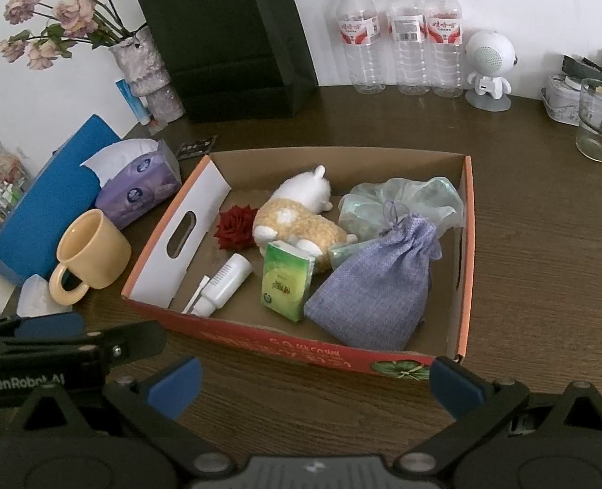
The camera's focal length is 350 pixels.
Range to the point at x=564, y=345, in inches? No need to be exact.
Answer:
Roughly 10 inches.
what is distance of the point at x=277, y=92 to the camera
I need it in inches. No need to be exact.
Answer:
The point at x=277, y=92 sits about 22 inches away.
What is the distance between the camera and the point at x=101, y=161, in inches? No need to be exact.
Answer:
Approximately 19 inches.
